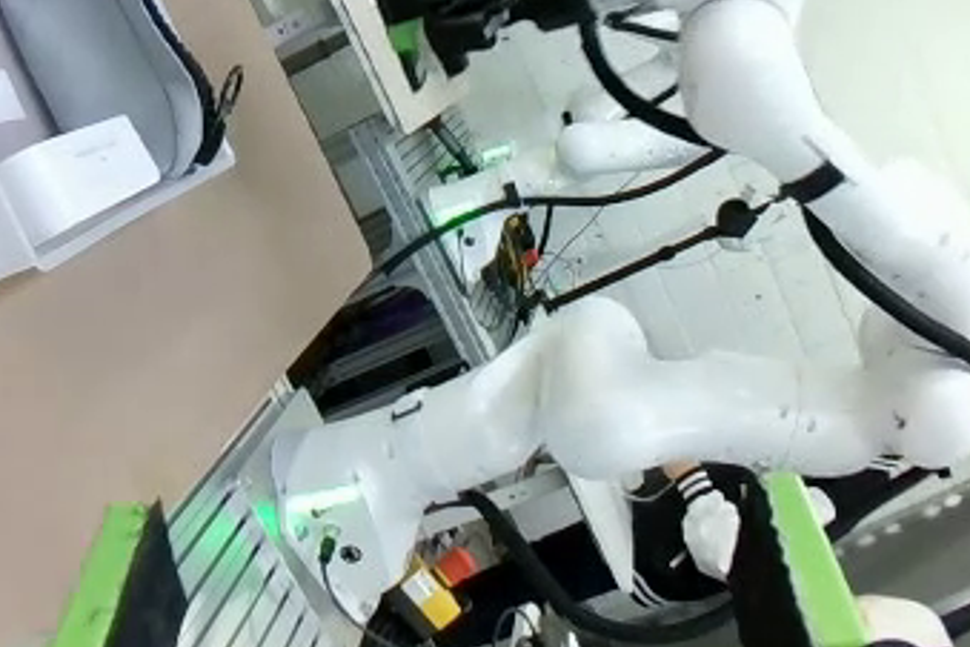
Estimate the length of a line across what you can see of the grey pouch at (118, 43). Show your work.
True size ≈ 10.2 cm
Edges: (46, 103), (162, 7)
Apparent size = sqrt((162 - 46)^2 + (103 - 7)^2) = 151 px
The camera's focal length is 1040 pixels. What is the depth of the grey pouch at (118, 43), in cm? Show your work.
Depth = focal length * true size / apparent size = 1040 * 10.2 / 151 = 70.3 cm
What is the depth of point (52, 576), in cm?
49.4
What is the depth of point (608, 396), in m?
0.893
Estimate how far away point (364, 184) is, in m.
2.110
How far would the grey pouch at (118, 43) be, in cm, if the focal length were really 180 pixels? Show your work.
Depth = focal length * true size / apparent size = 180 * 10.2 / 151 = 12.2 cm
